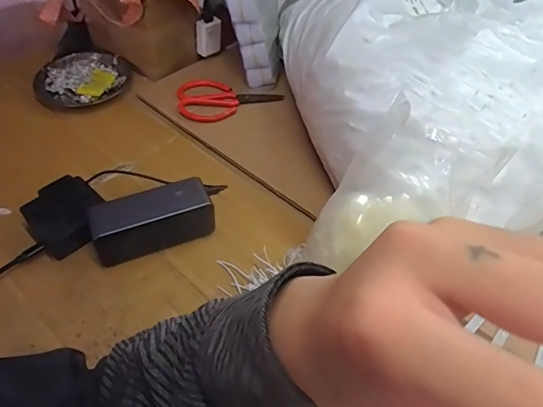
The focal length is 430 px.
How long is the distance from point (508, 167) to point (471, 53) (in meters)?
0.127

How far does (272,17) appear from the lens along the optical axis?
72.1 centimetres

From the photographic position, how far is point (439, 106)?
442 mm

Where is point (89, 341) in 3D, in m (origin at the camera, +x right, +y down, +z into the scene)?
(-0.178, 0.136, 0.418)

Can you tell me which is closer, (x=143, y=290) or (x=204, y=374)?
(x=204, y=374)

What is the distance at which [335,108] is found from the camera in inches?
19.57

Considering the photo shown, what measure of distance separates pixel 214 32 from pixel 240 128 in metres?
0.201

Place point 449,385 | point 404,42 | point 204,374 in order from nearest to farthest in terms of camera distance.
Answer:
point 449,385 < point 204,374 < point 404,42

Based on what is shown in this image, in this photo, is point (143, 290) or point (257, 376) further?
point (143, 290)

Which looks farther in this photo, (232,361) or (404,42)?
(404,42)

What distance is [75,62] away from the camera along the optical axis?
0.727 meters

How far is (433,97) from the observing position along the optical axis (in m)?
0.445

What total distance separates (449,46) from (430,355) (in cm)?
44.7

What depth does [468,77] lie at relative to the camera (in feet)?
1.486

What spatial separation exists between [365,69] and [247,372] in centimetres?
38.3

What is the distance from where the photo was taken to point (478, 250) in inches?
4.75

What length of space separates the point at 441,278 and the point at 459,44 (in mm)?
427

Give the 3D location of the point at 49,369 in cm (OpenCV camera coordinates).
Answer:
(-14.4, 10.8, 27.5)

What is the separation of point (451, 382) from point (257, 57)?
630 mm

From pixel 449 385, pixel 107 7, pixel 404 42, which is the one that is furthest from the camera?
pixel 107 7

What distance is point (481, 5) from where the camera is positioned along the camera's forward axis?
1.902ft

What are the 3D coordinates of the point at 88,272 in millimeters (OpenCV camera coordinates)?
(-197, 74, 459)

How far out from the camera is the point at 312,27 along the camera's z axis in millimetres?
600
